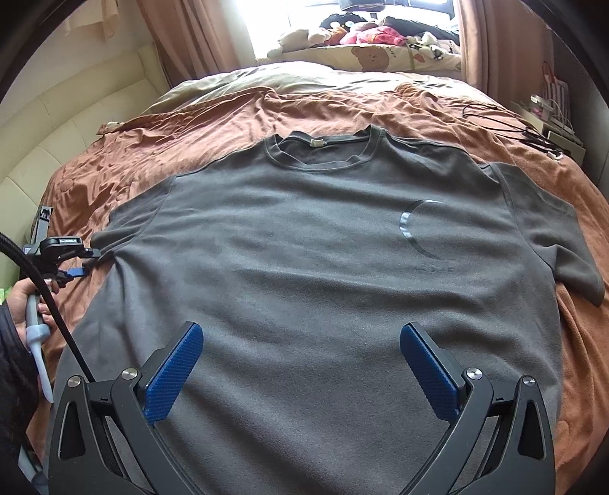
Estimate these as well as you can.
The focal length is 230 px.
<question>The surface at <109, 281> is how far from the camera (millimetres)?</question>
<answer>276</answer>
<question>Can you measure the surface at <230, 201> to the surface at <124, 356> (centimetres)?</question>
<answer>26.4</answer>
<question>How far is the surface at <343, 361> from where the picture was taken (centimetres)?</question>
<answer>16.4</answer>
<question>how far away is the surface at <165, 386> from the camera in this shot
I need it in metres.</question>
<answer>0.071</answer>
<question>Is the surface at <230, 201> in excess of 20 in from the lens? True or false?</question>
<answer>False.</answer>
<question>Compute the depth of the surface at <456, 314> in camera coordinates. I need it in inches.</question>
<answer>6.6</answer>
